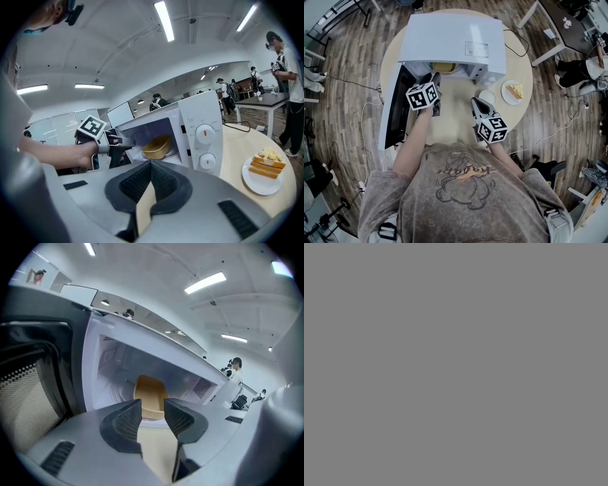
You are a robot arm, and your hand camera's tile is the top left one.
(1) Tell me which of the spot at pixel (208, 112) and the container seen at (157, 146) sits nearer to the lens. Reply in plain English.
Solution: Checking the spot at pixel (208, 112) against the container seen at (157, 146), the one with less depth is the spot at pixel (208, 112).
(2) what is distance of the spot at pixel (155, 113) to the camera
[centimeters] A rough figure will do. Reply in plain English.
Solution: Measured from the camera, the spot at pixel (155, 113) is 22 cm away.
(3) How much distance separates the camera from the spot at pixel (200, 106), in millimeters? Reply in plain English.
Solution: Relative to the camera, the spot at pixel (200, 106) sits at a depth of 125 mm.
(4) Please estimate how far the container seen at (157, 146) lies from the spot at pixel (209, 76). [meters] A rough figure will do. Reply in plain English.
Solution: The real-world distance between the container seen at (157, 146) and the spot at pixel (209, 76) is approximately 4.51 m.
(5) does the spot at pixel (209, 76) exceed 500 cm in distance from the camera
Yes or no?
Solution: no
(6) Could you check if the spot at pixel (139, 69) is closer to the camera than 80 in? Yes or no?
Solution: no
